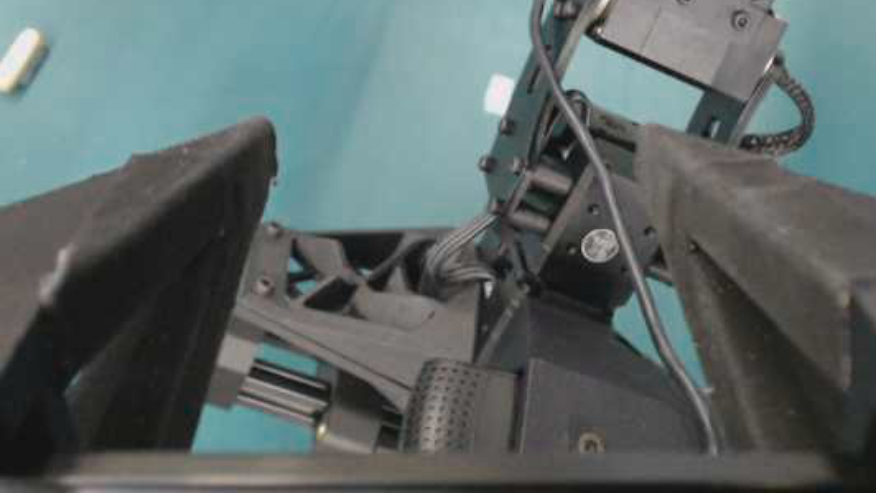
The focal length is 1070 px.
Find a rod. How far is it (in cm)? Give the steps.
Pixel: (18, 58)
Endpoints: (0, 93), (43, 30)
Apparent span = sqrt((43 - 0)**2 + (93 - 30)**2) = 76 px
True span ~ 2.9 cm
Depth = focal length * true span / apparent span = 1070 * 2.9 / 76 = 40.8 cm
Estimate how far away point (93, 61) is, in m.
0.409
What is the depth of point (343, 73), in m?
0.439
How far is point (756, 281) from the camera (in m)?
0.116
